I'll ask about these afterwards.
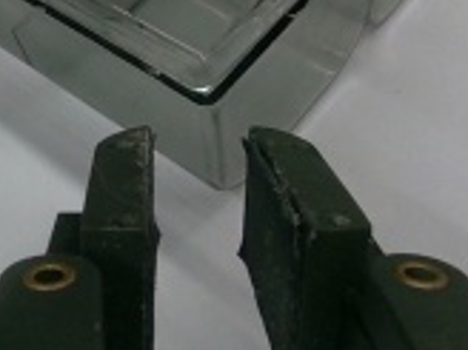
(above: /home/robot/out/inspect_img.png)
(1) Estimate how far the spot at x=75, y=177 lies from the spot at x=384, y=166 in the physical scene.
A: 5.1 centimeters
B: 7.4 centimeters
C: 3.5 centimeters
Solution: B
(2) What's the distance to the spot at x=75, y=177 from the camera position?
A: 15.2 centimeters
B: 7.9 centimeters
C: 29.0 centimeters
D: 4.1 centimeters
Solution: A
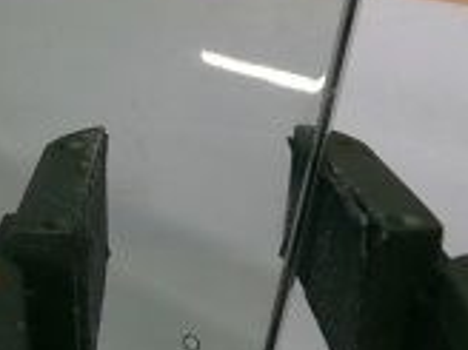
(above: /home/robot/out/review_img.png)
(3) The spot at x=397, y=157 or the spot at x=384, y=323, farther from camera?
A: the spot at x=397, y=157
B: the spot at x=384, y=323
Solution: A
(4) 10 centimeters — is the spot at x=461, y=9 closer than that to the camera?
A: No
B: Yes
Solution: A
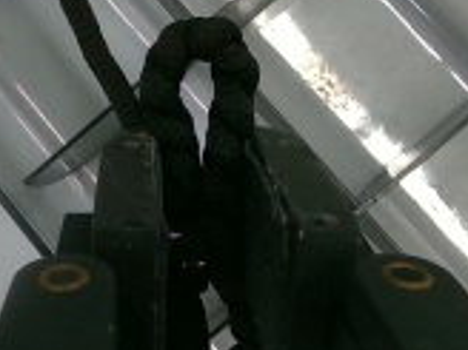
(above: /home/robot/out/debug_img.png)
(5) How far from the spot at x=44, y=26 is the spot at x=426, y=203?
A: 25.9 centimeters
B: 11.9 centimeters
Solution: B
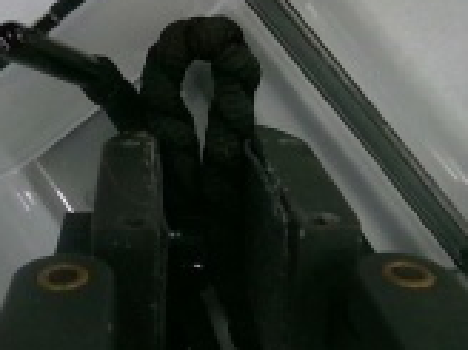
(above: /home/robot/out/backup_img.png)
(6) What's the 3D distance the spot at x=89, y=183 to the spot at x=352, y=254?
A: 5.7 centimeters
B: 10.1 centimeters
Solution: A
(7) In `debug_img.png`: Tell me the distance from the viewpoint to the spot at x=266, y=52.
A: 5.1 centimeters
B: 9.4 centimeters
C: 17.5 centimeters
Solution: C
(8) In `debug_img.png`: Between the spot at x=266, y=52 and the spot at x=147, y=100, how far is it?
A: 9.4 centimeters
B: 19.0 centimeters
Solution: A
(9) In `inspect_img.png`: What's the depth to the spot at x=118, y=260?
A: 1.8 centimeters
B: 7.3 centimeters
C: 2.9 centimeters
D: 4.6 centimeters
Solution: B
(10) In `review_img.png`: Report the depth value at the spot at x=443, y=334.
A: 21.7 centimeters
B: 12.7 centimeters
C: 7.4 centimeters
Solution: C
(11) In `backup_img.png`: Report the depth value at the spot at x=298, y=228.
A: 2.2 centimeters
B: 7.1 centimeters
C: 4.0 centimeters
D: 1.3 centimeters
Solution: B
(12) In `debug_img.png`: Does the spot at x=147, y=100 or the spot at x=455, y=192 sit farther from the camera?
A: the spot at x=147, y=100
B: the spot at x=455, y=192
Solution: B
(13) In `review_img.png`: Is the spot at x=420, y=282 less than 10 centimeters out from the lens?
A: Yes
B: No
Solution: A
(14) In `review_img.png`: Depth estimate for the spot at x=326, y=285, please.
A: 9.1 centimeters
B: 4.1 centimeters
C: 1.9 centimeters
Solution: A
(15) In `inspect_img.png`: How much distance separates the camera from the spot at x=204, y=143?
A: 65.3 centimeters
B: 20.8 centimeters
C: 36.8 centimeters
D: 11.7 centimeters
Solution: D
